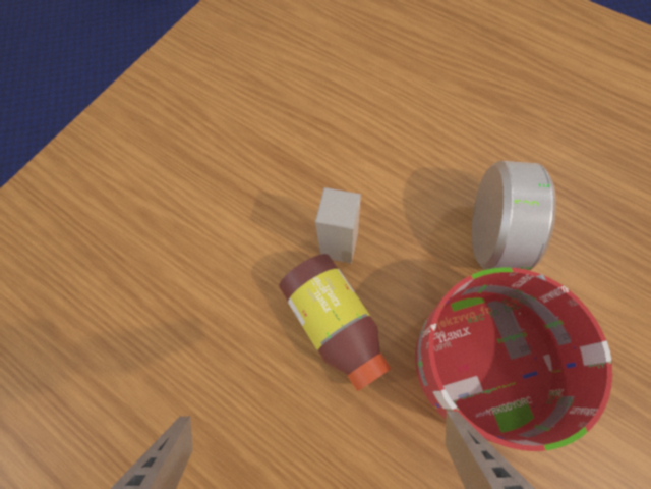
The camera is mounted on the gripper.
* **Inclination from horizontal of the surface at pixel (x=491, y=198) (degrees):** 90 deg
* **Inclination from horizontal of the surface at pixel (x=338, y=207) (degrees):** 0 deg
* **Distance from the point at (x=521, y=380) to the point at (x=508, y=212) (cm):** 13.3 cm
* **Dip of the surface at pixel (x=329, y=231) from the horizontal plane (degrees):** 90 deg
